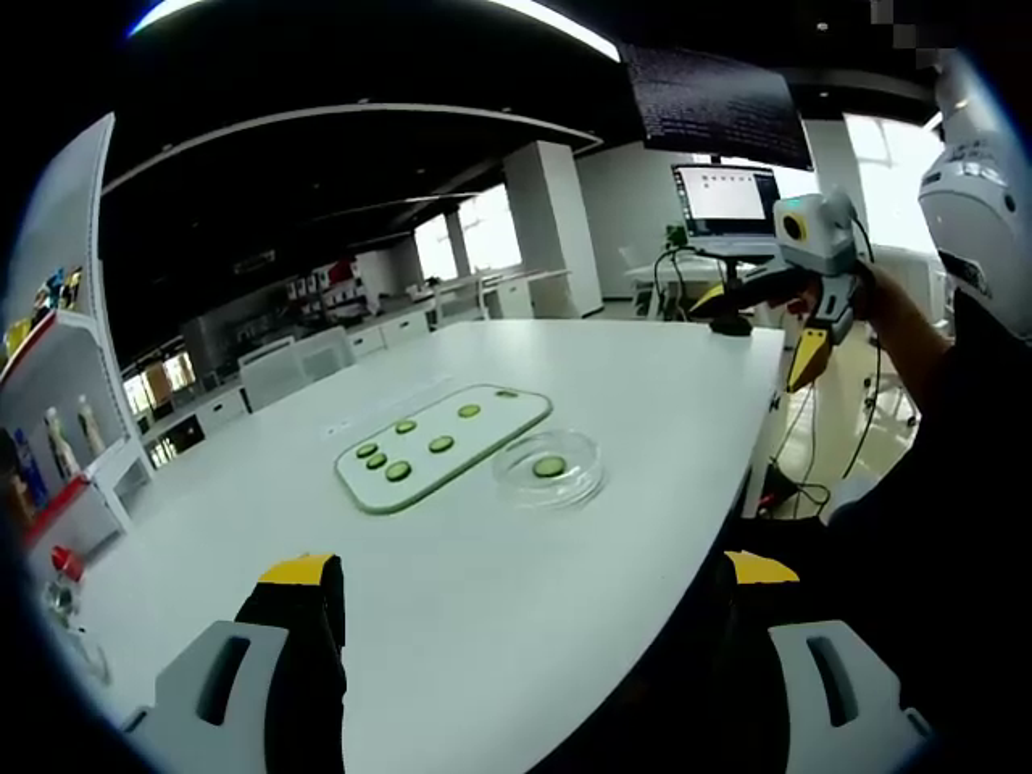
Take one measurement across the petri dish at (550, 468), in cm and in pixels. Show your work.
Actual span ≈ 11.5 cm
Edges: (494, 469), (602, 469)
Span in pixels = 602 - 494 = 108 px
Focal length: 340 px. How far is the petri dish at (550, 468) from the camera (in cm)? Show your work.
Distance = focal length · actual span / span in pixels = 340 · 11.5 / 108 = 36.2 cm
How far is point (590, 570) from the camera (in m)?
0.218
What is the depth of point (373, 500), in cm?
33.3
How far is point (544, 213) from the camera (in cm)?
414.4
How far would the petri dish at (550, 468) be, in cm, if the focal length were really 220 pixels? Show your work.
Distance = focal length · actual span / span in pixels = 220 · 11.5 / 108 = 23.4 cm
